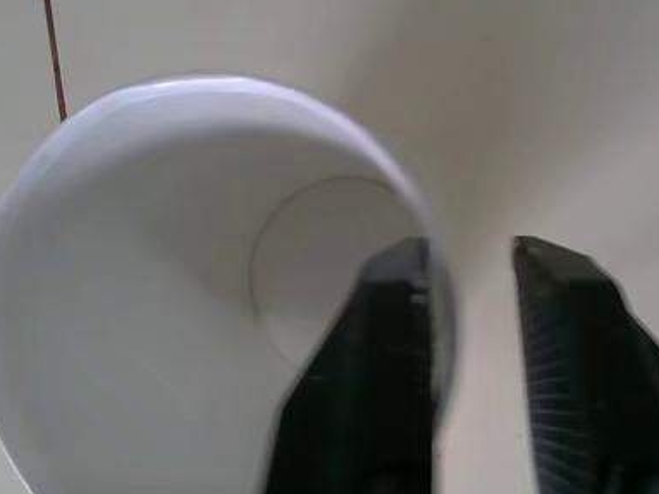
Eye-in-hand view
Q1. Can you measure the spot at column 109, row 117 to the spot at column 69, row 33?
[A] 11.5 centimeters
[B] 25.0 centimeters
A1. A

Q2. Can you measure the spot at column 69, row 76 to the spot at column 26, row 412?
[A] 25.7 centimeters
[B] 53.8 centimeters
[C] 12.2 centimeters
[D] 5.8 centimeters
A2. C

Q3. Can you measure the spot at column 269, row 240 to the spot at column 539, row 381?
[A] 5.1 centimeters
[B] 2.5 centimeters
[C] 10.2 centimeters
[D] 20.5 centimeters
A3. C

